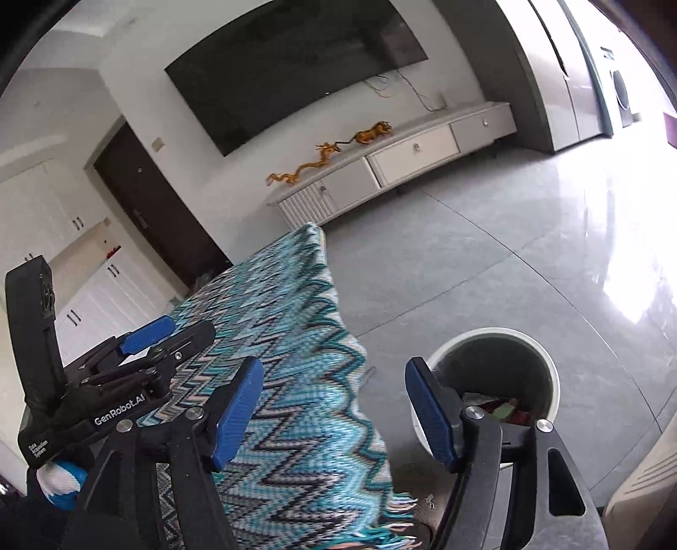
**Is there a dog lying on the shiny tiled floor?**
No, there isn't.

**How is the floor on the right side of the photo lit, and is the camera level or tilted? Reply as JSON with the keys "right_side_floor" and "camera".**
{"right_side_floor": "bright with glare", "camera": "tilted"}

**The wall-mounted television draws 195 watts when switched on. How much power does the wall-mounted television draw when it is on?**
The television draws 195 watts when it is on.

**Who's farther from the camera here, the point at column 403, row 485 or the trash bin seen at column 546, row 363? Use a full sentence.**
For the point at column 403, row 485 versus the trash bin seen at column 546, row 363, the deeper object is the point at column 403, row 485.

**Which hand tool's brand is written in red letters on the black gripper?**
The lettering is white and reads GenRobot.AI.

